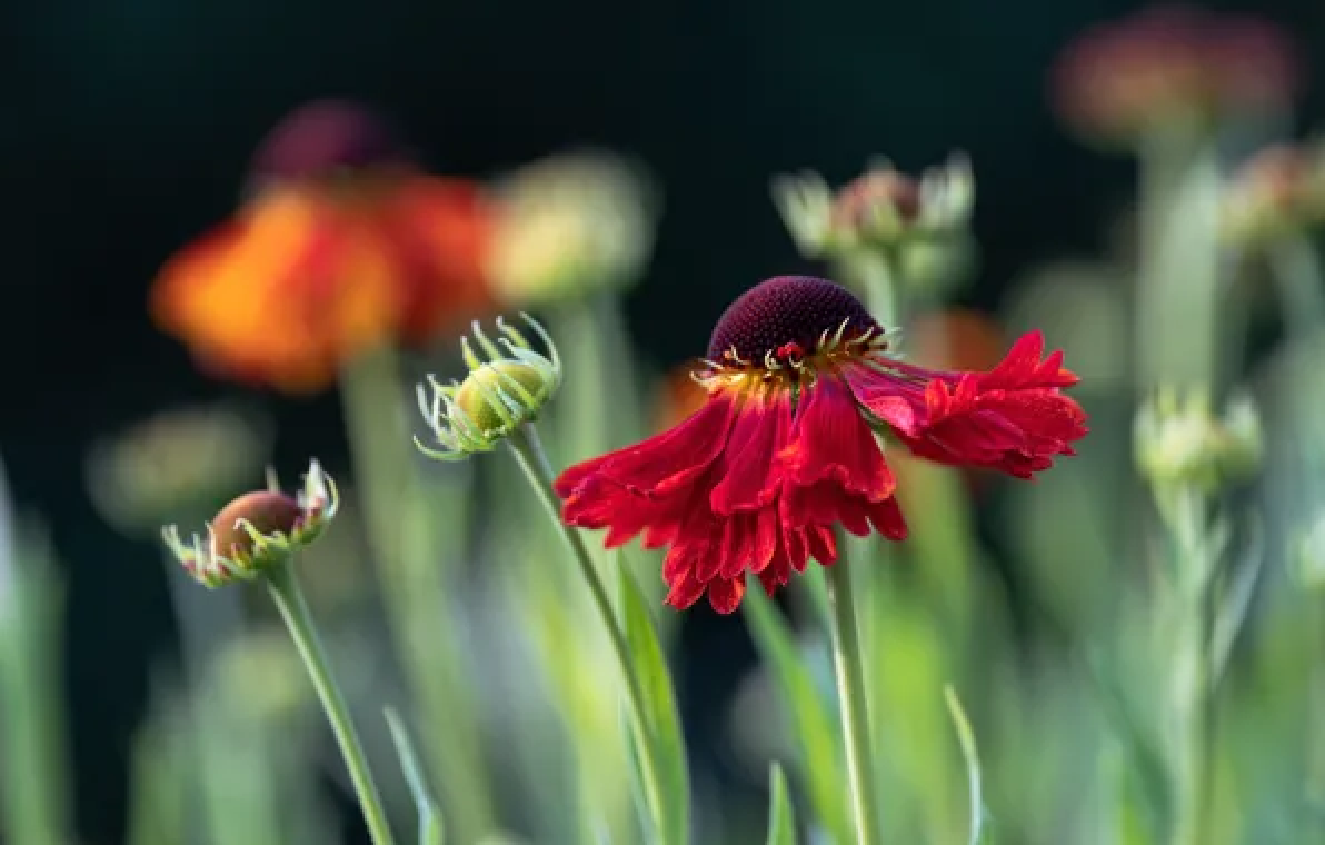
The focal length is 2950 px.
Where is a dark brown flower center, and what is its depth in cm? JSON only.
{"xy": [788, 319], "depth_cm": 28.8}
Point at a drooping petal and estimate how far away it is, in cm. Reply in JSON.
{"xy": [979, 410], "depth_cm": 27.0}
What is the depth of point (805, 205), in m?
0.349
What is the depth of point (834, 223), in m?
0.343
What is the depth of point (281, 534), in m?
0.287
